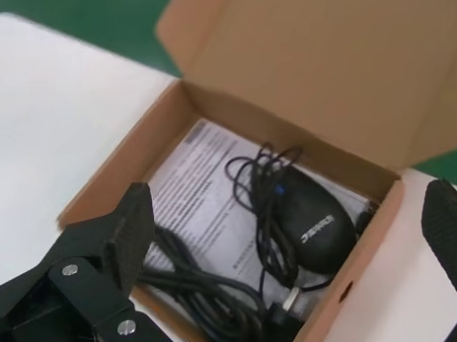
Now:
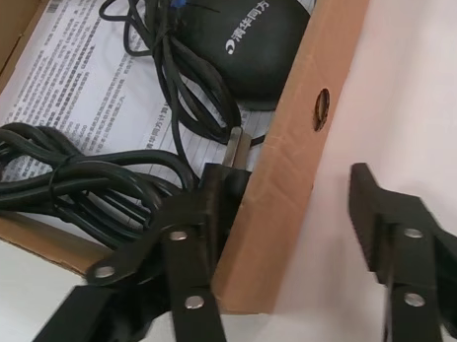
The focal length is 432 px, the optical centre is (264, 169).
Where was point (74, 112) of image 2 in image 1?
[189, 224]
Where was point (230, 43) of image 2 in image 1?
[305, 236]
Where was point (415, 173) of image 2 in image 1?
out of view
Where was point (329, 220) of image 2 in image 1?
out of view
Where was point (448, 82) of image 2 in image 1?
[424, 292]
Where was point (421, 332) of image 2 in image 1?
on the gripper
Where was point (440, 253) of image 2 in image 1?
on the gripper
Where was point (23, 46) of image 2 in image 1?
[162, 161]
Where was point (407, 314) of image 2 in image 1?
on the gripper
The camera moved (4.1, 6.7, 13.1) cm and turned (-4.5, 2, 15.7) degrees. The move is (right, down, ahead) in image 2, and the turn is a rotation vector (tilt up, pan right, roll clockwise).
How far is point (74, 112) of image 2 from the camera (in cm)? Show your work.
Match in image 1: (189, 224)
Lens distortion: small
Without the rotation = (189, 224) rotated by (4.5, -2, -15.7) degrees = (187, 211)
Shift in x = 187 - 74 = 113 px
Pixels from centre = 187 - 264 = -77 px
Depth = (focal length * move right - pixels from centre * move ahead) / shift = (432 * 4.1 - (-77) * 13.1) / 113 = (1771.2 - (-1008.7)) / 113 = 2779.9 / 113 = 24.6 cm
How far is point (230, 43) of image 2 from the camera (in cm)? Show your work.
Match in image 1: (305, 236)
Lens distortion: small
Without the rotation = (305, 236) rotated by (4.5, -2, -15.7) degrees = (302, 191)
Shift in y = 191 - 43 = 148 px
Pixels from centre = 191 - 169 = 22 px
Depth = (focal length * move down - pixels from centre * move ahead) / shift = (432 * 6.7 - 22 * 13.1) / 148 = (2894.4 - 288.2) / 148 = 2606.2 / 148 = 17.6 cm
